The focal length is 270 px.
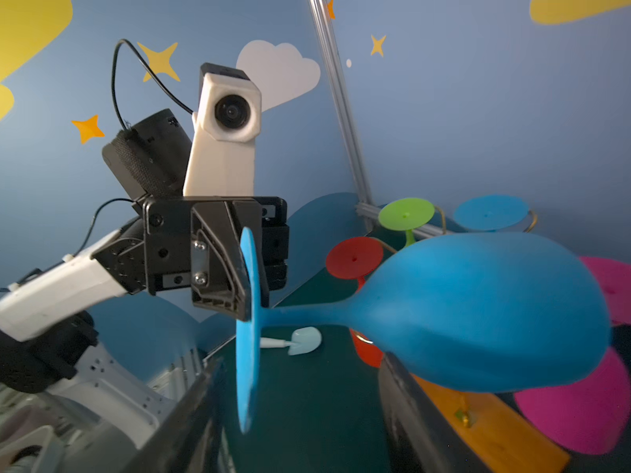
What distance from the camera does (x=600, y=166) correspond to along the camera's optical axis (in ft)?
1.48

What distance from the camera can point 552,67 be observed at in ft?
1.40

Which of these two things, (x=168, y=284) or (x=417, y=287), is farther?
(x=168, y=284)

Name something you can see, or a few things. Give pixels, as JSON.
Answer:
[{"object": "pink glass", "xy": [580, 409]}]

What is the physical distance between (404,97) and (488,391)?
677mm

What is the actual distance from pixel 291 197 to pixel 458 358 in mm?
771

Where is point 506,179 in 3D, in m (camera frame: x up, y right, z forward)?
(0.114, 0.395, 0.575)

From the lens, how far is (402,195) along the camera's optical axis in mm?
851

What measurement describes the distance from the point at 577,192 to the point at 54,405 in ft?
3.98

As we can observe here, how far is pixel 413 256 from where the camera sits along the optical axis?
5.45 inches

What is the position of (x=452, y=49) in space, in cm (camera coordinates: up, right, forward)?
(34.6, 26.8, 52.0)

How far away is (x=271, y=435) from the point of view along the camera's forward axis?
56.2 cm

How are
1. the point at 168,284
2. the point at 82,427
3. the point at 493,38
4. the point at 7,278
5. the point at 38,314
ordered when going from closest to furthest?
the point at 168,284 → the point at 38,314 → the point at 493,38 → the point at 7,278 → the point at 82,427

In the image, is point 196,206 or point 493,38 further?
point 493,38

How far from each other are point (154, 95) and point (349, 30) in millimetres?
525

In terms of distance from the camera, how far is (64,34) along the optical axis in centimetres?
47.3

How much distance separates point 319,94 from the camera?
2.633 feet

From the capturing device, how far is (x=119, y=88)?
0.55 m
